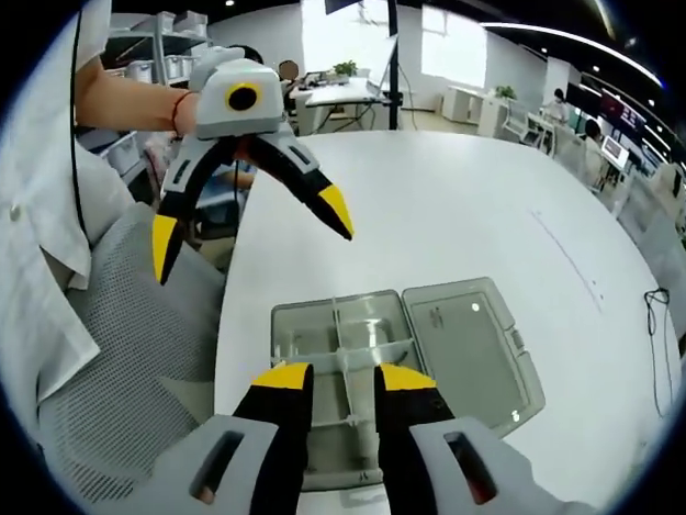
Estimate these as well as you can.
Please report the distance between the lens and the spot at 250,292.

269 mm

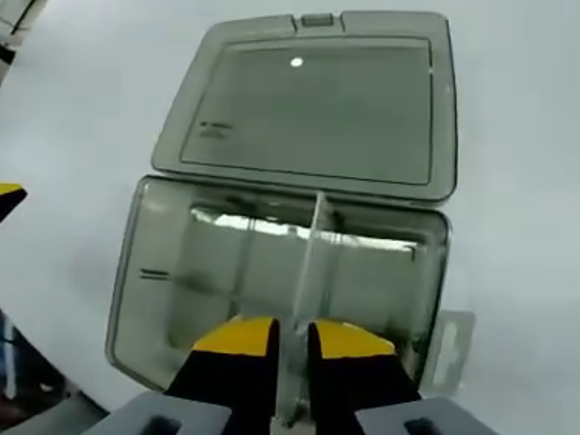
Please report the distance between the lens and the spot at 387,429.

57 mm

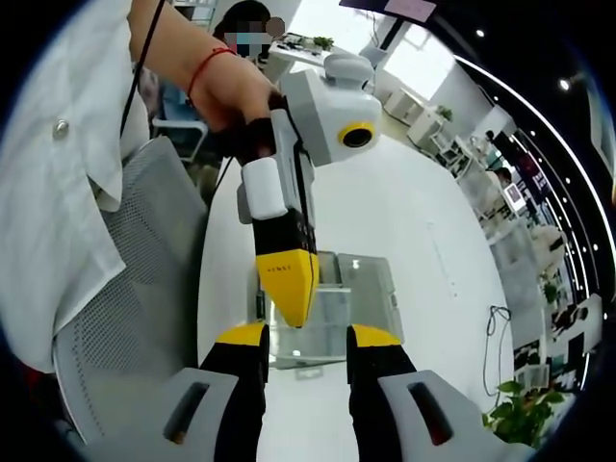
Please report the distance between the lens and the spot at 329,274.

311 mm

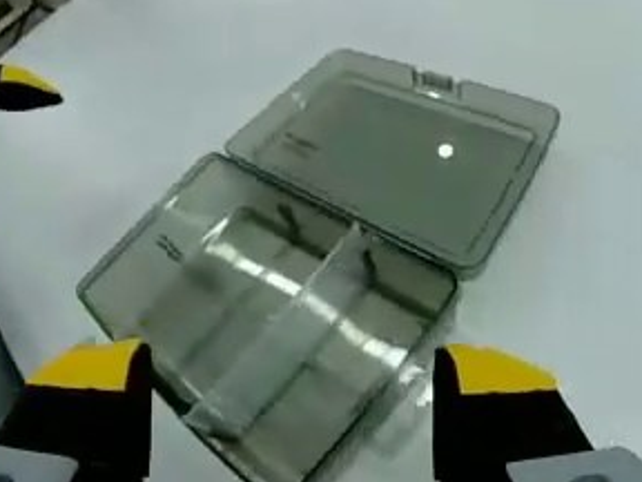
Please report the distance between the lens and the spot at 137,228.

248 mm

